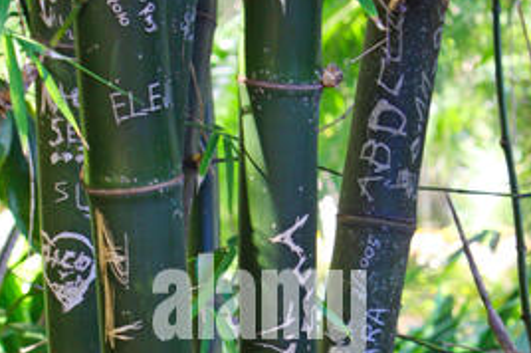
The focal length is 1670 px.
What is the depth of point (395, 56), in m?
1.76
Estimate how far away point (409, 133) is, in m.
1.77
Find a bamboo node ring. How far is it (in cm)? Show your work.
Position in the image: (133, 189)
Edge pixels: (88, 193), (181, 183)
Size in pixels = sqrt((181 - 88)^2 + (193 - 183)^2) = 94 px
Physical size: about 8.6 cm
Distance from the camera = focal length * physical size / size in pixels = 1670 * 8.6 / 94 = 152.8 cm
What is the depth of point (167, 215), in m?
1.55
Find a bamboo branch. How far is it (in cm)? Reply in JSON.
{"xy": [492, 316], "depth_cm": 189.6}
